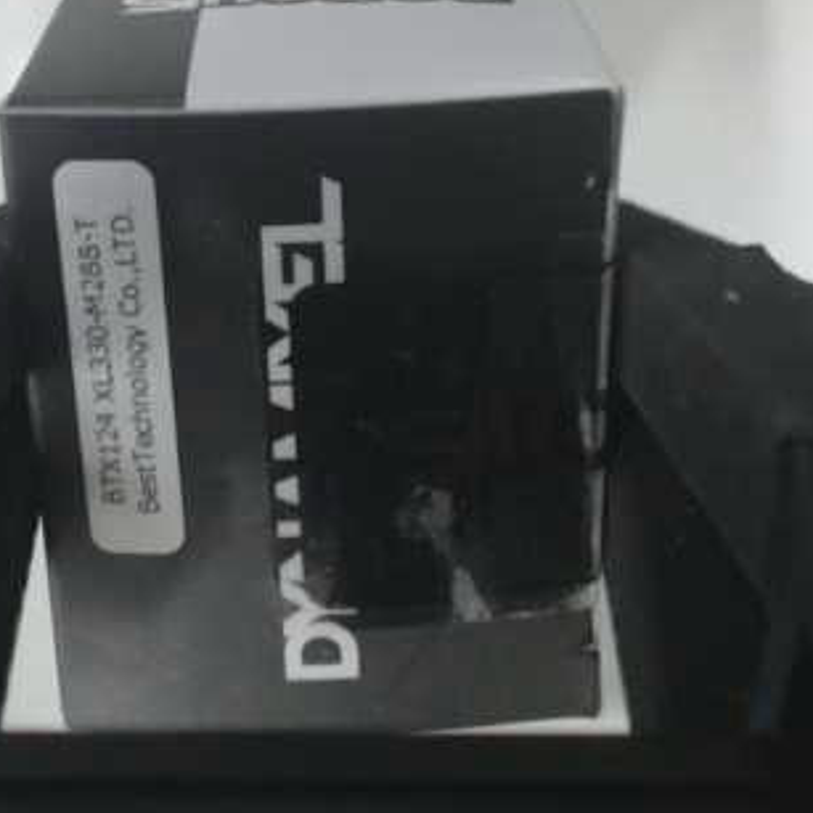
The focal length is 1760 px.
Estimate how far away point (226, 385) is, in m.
0.13
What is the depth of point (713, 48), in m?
0.22
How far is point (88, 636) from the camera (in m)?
0.14
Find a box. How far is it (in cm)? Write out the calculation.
Location: (311, 170)
Edges: (33, 337), (607, 337)
Span in the image = 607 - 33 = 574 px
Real span ≈ 4.2 cm
Distance = focal length × real span / span in the image = 1760 × 4.2 / 574 = 12.9 cm
